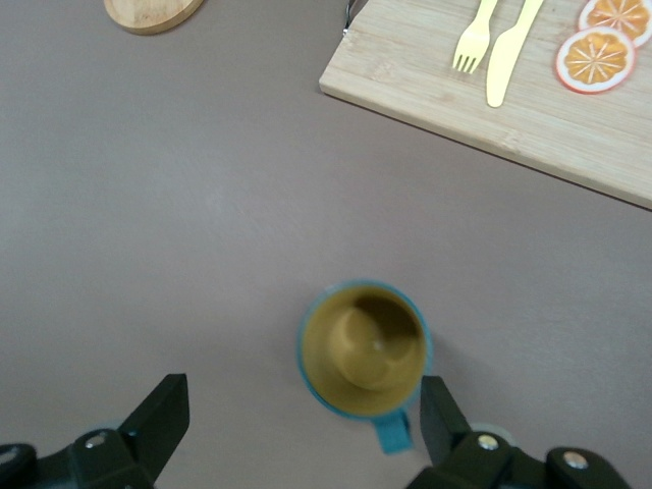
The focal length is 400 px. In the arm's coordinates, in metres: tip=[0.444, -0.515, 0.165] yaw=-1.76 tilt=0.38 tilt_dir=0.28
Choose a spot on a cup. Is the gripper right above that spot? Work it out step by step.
Cup: pixel (364, 348)
Going straight down, the gripper lands at: (354, 374)
Offset right in the picture ~ 0.008 m
Offset up in the picture ~ 0.020 m
Picture right, in the arm's axes = (cos(yaw), sin(yaw)) = (cos(-1.76), sin(-1.76)) = (-0.188, -0.982)
Picture up, in the arm's axes = (-sin(yaw), cos(yaw)) = (0.982, -0.188)
Move = offset right * picture right + offset up * picture up = 0.008 * (-0.188, -0.982) + 0.020 * (0.982, -0.188) = (0.018, -0.012) m
Goal = tip + move = (0.444, -0.515) + (0.018, -0.012) = (0.462, -0.527) m
Distance to move = sqrt(0.018**2 + (-0.012)**2) = 0.022 m
Lined up (within 0.02 m)? 0.022 >= 0.02, so no
